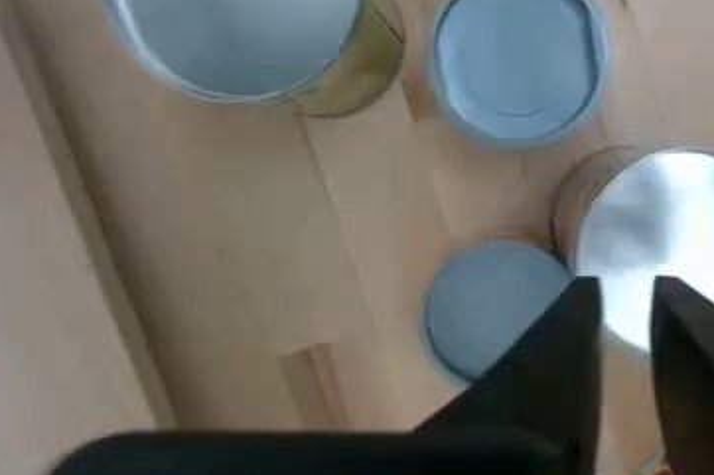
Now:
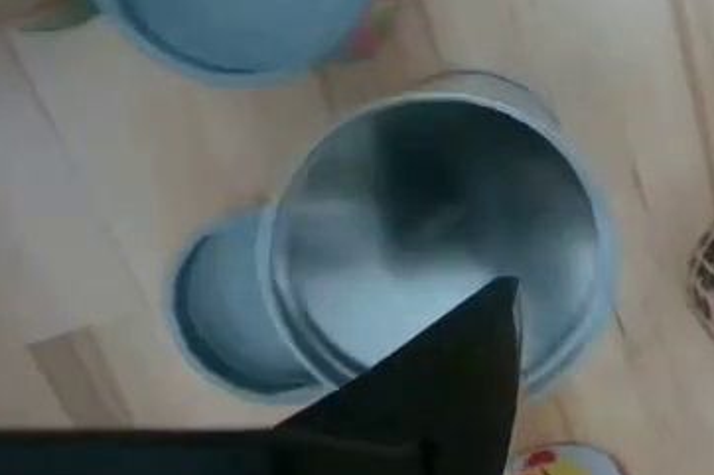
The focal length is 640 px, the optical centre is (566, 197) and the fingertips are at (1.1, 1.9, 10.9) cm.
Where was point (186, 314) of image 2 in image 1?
[428, 324]
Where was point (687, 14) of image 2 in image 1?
out of view
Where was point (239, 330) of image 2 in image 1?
[460, 337]
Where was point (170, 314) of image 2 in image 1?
[421, 323]
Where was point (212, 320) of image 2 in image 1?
[441, 330]
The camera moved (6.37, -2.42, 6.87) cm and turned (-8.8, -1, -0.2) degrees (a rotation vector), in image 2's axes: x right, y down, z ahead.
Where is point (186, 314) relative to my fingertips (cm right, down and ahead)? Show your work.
Same point in image 1: (428, 324)
Lens distortion: small
Without the rotation = (428, 324) rotated by (8.8, 1, 0.2) degrees = (442, 223)
Parallax in x = 442 − 186 = 256 px
Pixels from centre = 442 − 566 = -124 px
Depth = (focal length × move right − pixels from centre × move ahead) ÷ parallax = (640 × 6.37 − (-124) × 6.87) ÷ 256 = (4076.8 − (-851.88)) ÷ 256 = 4928.68 ÷ 256 = 19.3 cm
Right of the camera ≈ -11.6 cm
Down from the camera ≈ 3.6 cm
From the fingertips = (right, down, depth) − fingertips = (-11.6, 3.6, 19.3) − (1.1, 1.9, 10.9) = (-12.7, 1.7, 8.4) cm
Is that point where the fingertips would close? no
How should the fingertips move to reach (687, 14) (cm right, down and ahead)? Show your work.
Same point in image 1: out of view, so can't triangulate
Depth by eye ≈ 21.3 cm
Right of the camera = (x − centre x) × depth ÷ focal length = (687 − 566) × 21.3 ÷ 640 = 4.0 cm
Down from the camera = (y − centre y) × depth ÷ focal length = (14 − 197) × 21.3 ÷ 640 = -6.1 cm
From the fingertips = (right, down, depth) − fingertips = (4.0, -6.1, 21.3) − (1.1, 1.9, 10.9) = (2.9, -8.0, 10.4) cm
Is that point where the fingertips would close? no
